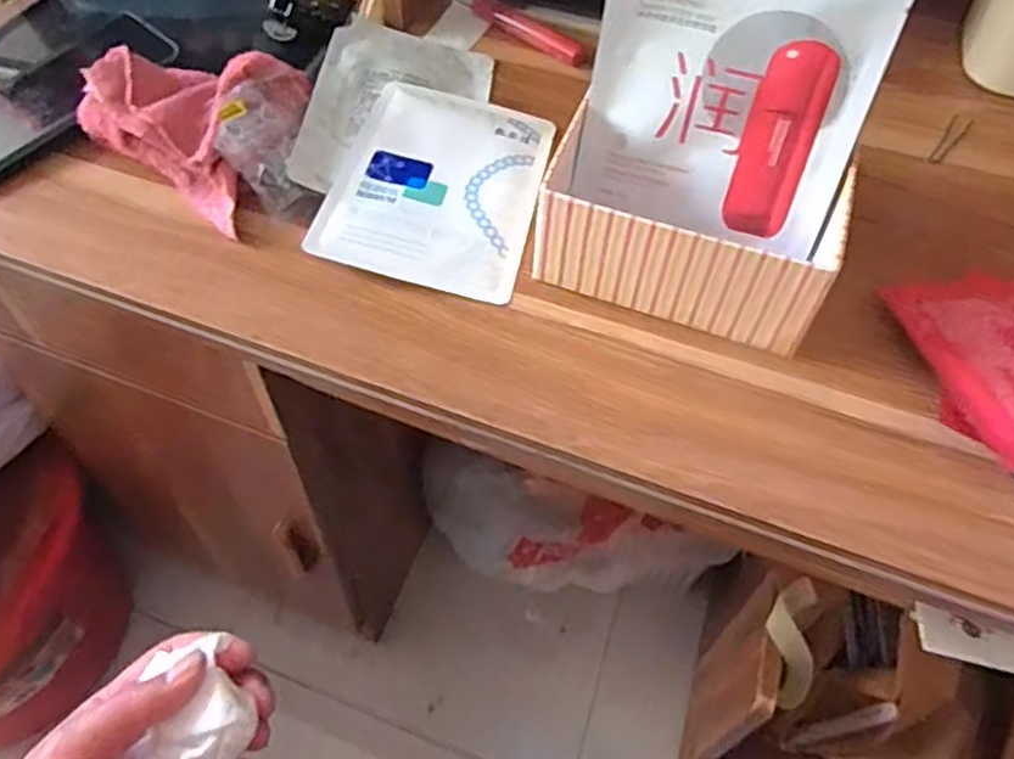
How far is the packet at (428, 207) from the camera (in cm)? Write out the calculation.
Endpoints: (338, 168), (533, 221)
Actual size ≈ 12.2 cm
Size in pixels = √((533 − 338)² + (221 − 168)²) = 202 px
Focal length ≈ 770 px
Depth = focal length × actual size ÷ size in pixels = 770 × 12.2 ÷ 202 = 46.5 cm
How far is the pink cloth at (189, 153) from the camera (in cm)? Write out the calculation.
Endpoints: (116, 49), (285, 144)
Actual size ≈ 12.1 cm
Size in pixels = √((285 − 116)² + (144 − 49)²) = 194 px
Depth = focal length × actual size ÷ size in pixels = 770 × 12.1 ÷ 194 = 48.0 cm
